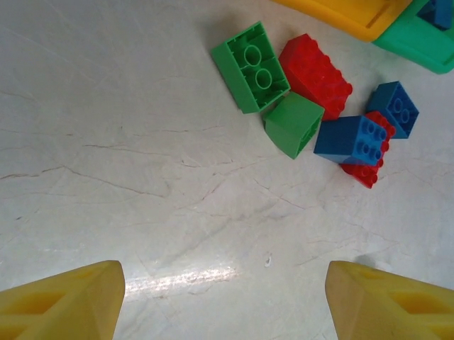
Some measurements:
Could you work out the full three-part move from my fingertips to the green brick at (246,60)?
14 mm right, 58 mm up, 118 mm forward
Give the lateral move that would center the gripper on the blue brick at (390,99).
149 mm right
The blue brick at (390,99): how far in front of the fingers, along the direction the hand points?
181 mm
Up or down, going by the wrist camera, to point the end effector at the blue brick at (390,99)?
up
